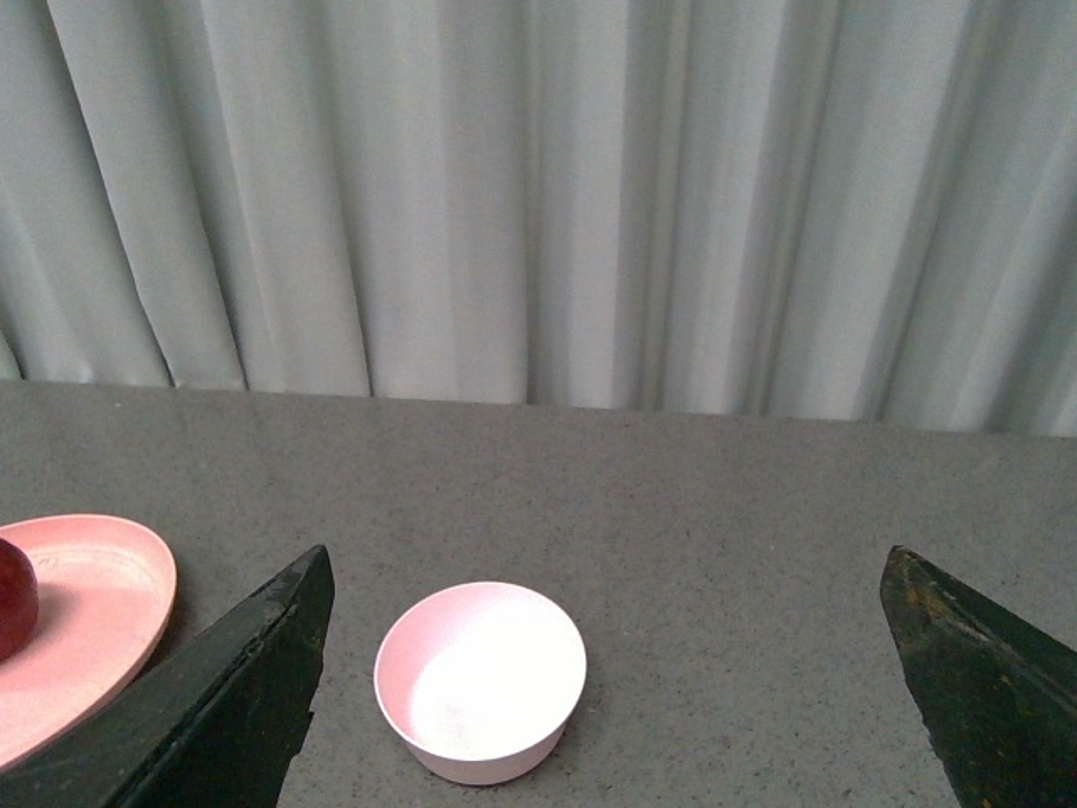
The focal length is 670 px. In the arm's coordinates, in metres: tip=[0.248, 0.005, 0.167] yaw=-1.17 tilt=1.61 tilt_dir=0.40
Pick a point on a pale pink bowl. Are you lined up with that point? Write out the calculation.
Pale pink bowl: pixel (480, 682)
Going straight down, the gripper lands: below the picture
Error right in the picture ≈ -0.053 m
Error up in the picture ≈ 0.220 m
Picture right, in the arm's axes = (cos(yaw), sin(yaw)) = (cos(-1.17), sin(-1.17)) = (0.390, -0.921)
Picture up, in the arm's axes = (-sin(yaw), cos(yaw)) = (0.921, 0.390)
Move = error right × picture right + error up × picture up = -0.053 × (0.390, -0.921) + 0.220 × (0.921, 0.390) = (0.182, 0.135) m
Target = tip + move = (0.248, 0.005) + (0.182, 0.135) = (0.430, 0.140) m
Length of the move = √(0.182² + 0.135²) = 0.227 m
Lined up (within 0.02 m)? 0.227 ≥ 0.02, so no
